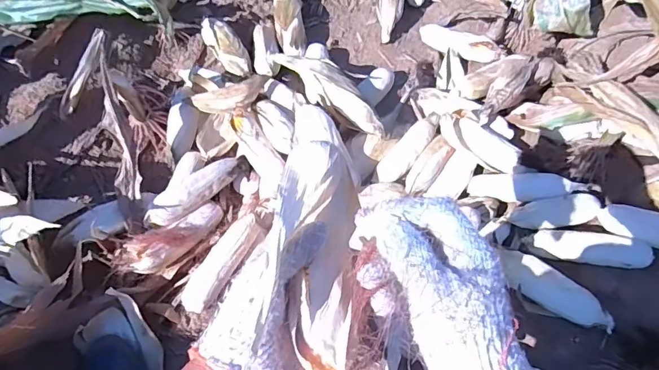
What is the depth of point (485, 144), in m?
0.855
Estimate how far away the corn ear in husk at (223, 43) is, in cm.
102.5
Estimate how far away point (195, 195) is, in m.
0.802
